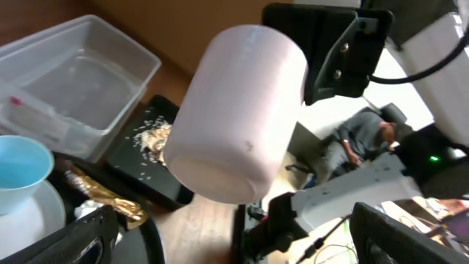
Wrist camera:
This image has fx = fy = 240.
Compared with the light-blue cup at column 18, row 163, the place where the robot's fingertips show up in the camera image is lower.
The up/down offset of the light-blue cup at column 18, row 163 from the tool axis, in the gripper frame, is 95 millimeters down.
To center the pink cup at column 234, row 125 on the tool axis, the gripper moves 1 millimeter right and 28 millimeters up.
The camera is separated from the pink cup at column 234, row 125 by 107 millimeters.
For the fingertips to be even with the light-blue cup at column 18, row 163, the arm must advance 180 millimeters.
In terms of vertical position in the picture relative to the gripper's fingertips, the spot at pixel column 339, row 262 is further down.
